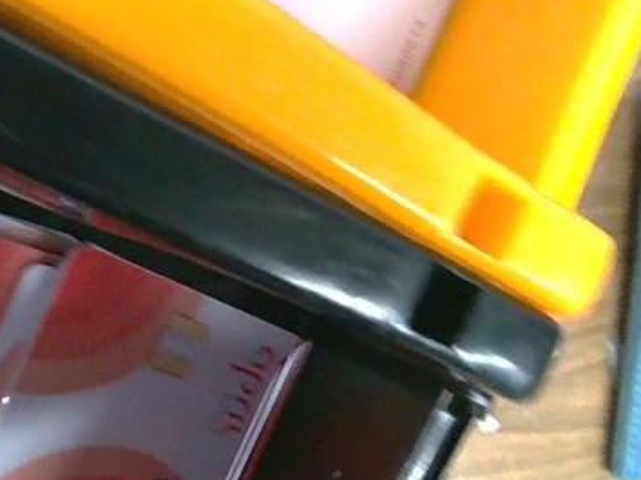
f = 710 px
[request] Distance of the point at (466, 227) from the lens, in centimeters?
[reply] About 7 centimeters.
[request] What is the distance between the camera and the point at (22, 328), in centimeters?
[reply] About 11 centimeters.
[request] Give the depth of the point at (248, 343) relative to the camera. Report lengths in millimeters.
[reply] About 131 millimeters.
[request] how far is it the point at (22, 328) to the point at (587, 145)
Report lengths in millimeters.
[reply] About 97 millimeters.
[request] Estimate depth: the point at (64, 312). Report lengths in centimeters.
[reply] About 11 centimeters.
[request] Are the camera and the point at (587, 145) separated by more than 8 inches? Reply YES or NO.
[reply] NO.
